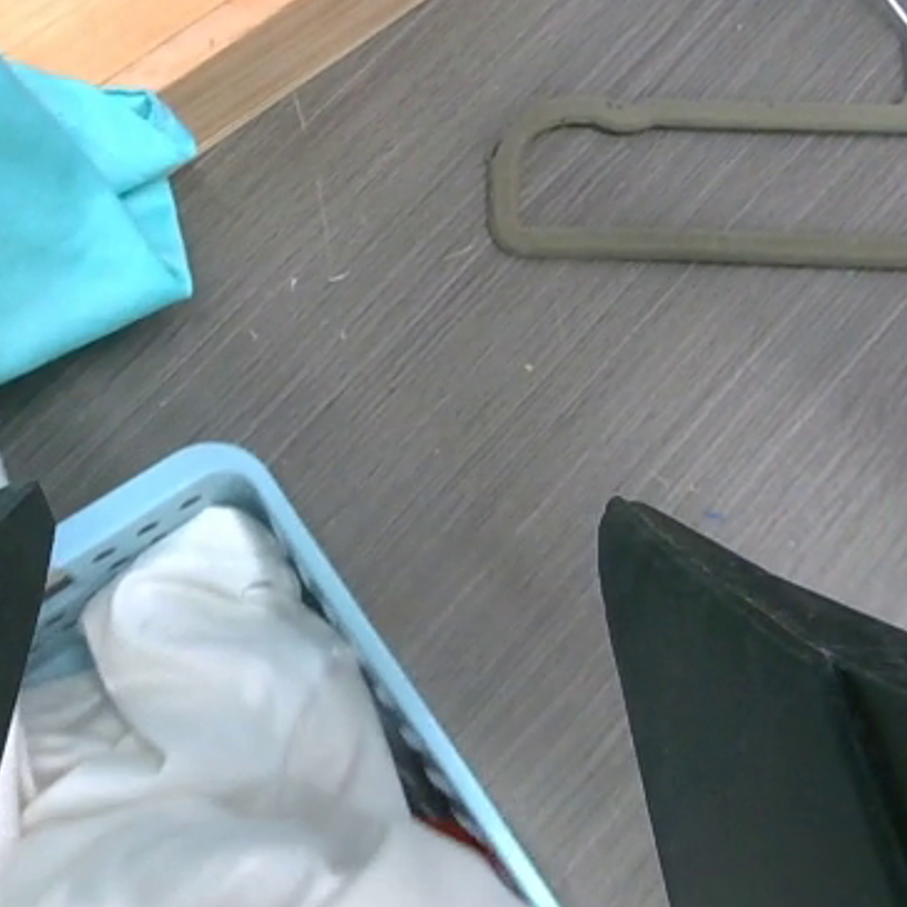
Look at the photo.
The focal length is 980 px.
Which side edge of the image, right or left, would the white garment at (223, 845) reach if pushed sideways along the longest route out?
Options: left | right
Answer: right
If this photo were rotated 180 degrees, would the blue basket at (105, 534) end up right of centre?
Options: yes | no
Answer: yes
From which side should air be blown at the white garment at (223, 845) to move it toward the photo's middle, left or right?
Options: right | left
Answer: left
